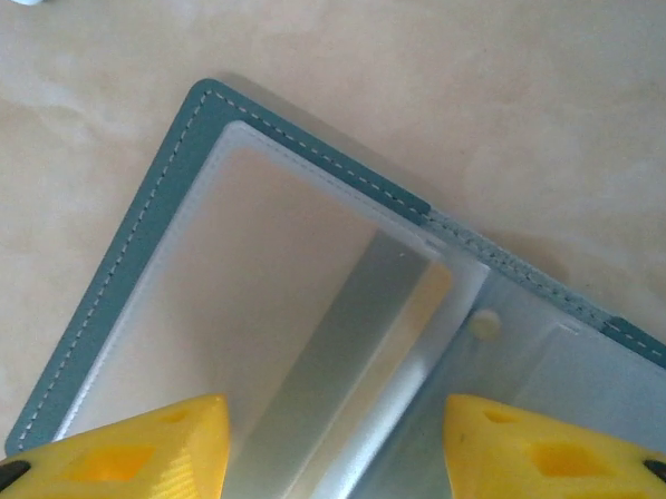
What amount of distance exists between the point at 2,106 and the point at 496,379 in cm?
13.5

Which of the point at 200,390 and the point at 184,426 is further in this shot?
the point at 200,390

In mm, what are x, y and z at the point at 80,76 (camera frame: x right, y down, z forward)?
(-61, -42, 105)

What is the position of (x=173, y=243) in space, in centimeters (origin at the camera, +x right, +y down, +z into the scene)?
(-3.8, -0.1, 10.5)

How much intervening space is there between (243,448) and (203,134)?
75 mm

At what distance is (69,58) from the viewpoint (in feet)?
0.345

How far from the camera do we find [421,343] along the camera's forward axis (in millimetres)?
98

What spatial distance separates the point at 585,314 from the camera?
94 mm

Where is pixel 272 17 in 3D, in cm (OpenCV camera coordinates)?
(-1.4, -5.2, 9.9)

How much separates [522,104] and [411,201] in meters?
0.031

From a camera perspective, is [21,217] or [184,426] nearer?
[184,426]

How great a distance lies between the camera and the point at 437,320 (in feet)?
0.322

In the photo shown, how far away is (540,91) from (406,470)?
88 mm

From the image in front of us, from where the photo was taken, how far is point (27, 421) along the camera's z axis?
112 mm

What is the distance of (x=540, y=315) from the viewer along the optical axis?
95 millimetres

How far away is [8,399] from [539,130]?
0.477 ft

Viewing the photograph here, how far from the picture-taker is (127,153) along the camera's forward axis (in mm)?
105

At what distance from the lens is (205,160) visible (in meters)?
0.102

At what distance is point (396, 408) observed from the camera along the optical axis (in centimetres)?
9.8

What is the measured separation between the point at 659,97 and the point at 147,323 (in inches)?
4.92
